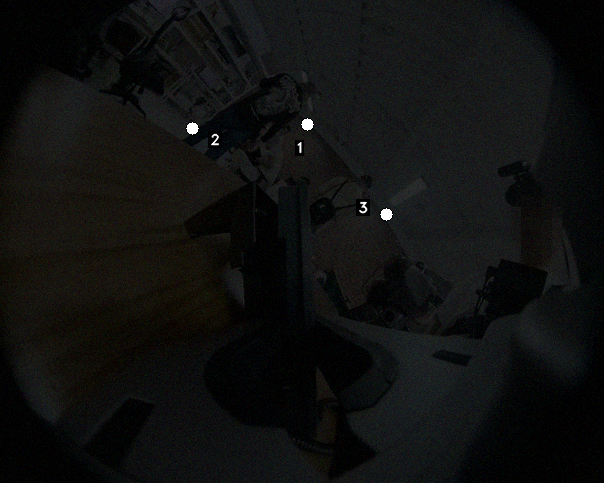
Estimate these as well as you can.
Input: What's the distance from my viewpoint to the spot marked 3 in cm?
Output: 328 cm
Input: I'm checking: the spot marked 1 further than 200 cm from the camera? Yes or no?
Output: Yes
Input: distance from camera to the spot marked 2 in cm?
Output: 188 cm
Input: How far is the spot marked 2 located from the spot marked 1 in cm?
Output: 314 cm
